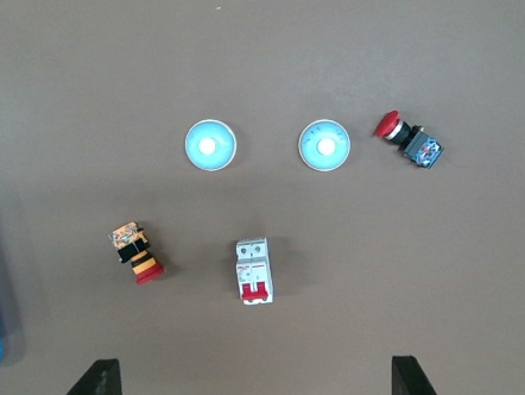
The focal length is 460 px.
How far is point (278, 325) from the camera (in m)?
0.622
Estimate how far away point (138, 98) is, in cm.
57.6
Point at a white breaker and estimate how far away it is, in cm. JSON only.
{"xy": [253, 264], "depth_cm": 54.6}
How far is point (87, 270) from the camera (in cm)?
61.1
